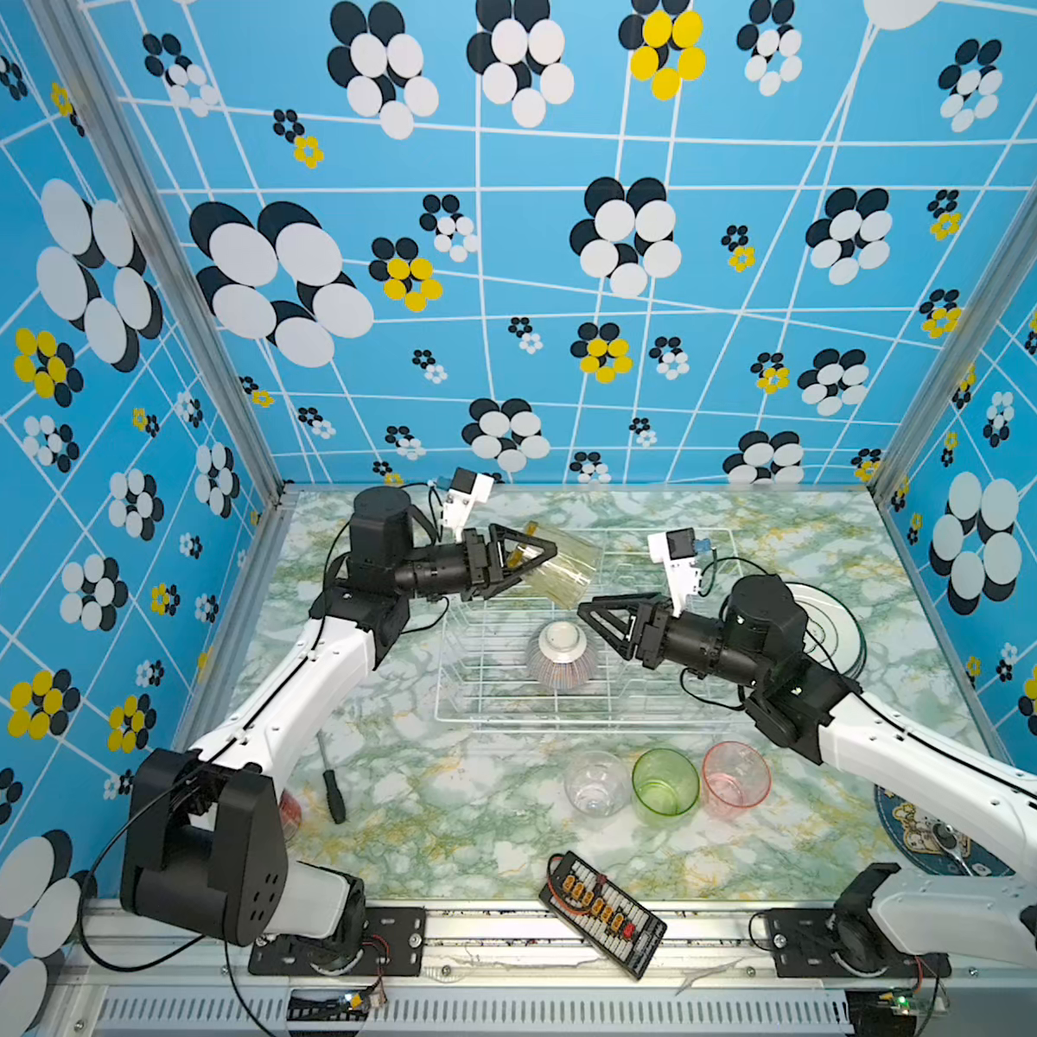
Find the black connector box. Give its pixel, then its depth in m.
(619, 928), 0.747 m
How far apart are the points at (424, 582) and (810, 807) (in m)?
0.602
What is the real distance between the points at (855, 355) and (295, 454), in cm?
100.6
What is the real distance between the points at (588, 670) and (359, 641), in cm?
43.1
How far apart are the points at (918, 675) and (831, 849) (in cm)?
32.1
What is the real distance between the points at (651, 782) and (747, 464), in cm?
65.2
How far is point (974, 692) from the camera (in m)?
1.005
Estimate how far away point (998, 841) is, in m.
0.457
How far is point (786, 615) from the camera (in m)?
0.575
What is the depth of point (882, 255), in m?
0.920
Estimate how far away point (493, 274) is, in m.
0.953
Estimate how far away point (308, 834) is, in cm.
83.8
